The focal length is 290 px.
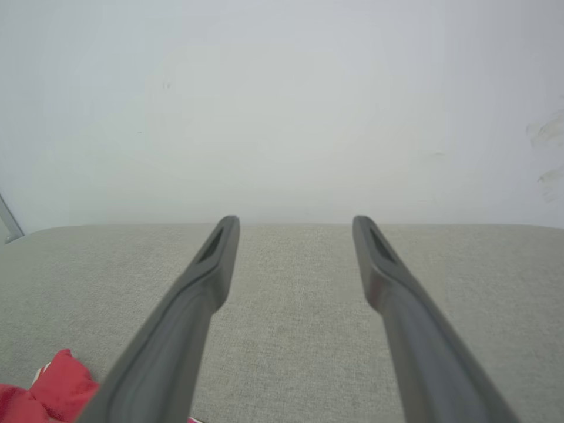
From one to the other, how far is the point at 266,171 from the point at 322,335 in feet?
1.419

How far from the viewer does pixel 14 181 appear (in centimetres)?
89.2

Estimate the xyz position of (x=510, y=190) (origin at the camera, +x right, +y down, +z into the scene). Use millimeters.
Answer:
(453, -41, 540)

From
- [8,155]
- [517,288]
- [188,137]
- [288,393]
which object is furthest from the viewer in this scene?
[8,155]

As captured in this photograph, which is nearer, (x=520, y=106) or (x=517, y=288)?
(x=517, y=288)

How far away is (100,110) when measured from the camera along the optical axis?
2.268 feet

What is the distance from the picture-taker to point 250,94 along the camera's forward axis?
1.925 ft

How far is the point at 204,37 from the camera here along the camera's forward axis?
56.0cm

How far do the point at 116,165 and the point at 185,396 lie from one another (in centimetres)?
81.6

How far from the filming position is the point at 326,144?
59.1cm

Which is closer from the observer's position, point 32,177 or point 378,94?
point 378,94

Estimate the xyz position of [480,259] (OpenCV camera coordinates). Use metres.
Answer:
(0.253, 0.062, 0.352)

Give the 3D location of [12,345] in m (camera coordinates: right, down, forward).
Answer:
(-0.308, 0.153, 0.324)

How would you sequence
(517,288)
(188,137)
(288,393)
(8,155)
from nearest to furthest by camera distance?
1. (288,393)
2. (517,288)
3. (188,137)
4. (8,155)

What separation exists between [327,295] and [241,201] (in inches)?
16.46

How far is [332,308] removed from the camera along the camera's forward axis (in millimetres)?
309

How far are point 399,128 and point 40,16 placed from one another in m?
0.818

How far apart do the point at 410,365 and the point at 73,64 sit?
0.866 meters

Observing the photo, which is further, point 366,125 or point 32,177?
point 32,177

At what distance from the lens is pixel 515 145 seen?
19.86 inches

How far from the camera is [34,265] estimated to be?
19.37 inches

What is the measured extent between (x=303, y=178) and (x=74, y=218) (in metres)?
0.728

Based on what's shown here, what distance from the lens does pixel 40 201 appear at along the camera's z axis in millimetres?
895
